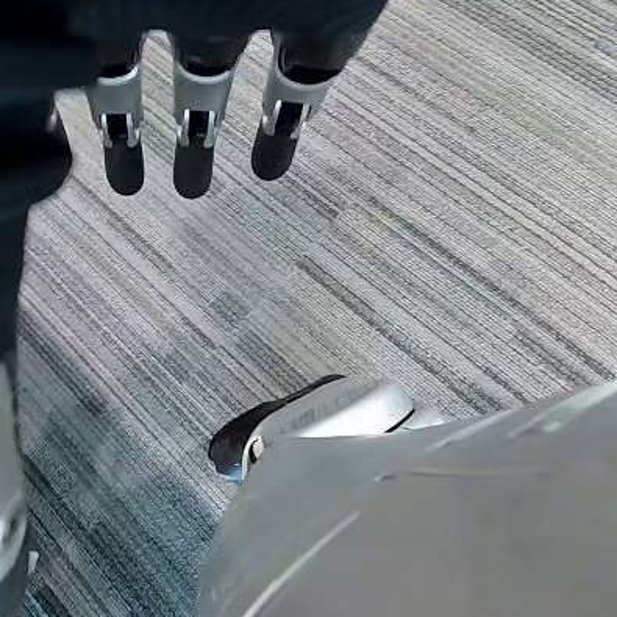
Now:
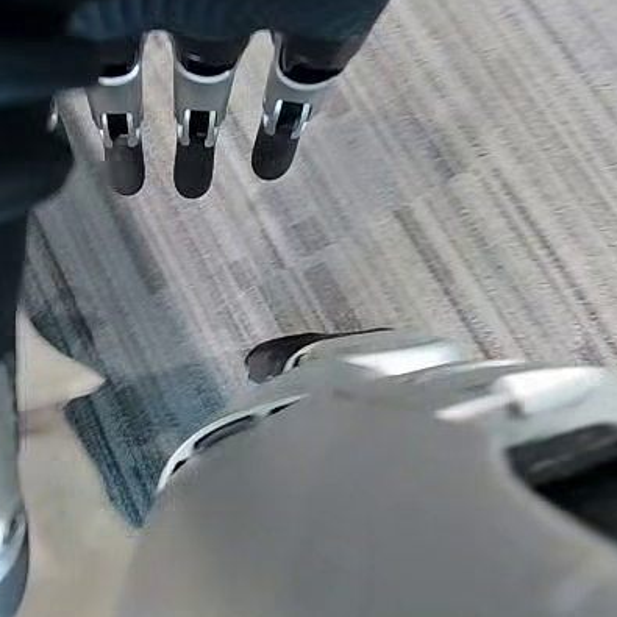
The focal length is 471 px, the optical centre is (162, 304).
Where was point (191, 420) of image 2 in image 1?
[176, 537]
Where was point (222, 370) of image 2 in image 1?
[190, 472]
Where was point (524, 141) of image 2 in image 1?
[385, 166]
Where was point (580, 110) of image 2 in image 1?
[422, 124]
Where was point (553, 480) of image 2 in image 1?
moved
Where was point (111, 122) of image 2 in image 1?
on the gripper
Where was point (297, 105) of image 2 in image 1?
on the gripper
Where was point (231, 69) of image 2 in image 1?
on the gripper
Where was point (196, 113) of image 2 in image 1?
on the gripper
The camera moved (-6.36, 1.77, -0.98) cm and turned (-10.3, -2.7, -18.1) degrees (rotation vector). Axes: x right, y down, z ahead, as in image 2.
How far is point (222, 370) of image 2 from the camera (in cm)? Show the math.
Match in image 1: (190, 472)
Lens distortion: small
With the camera's turn undone = (190, 472) rotated by (10.3, 2.7, 18.1) degrees = (172, 387)
Parallax in x = 172 - 222 = -50 px
Pixels from centre = 172 - 162 = 10 px
Depth = (focal length * move right - pixels from centre * move ahead) / parallax = (471 * (-6.36) - 10 * (-0.98)) / (-50) = (-2995.56 - (-9.8)) / (-50) = -2985.76 / (-50) = 59.7 cm
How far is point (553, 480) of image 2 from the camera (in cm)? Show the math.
Match in image 1: it moved, so can't triangulate
Depth by eye: about 11.5 cm
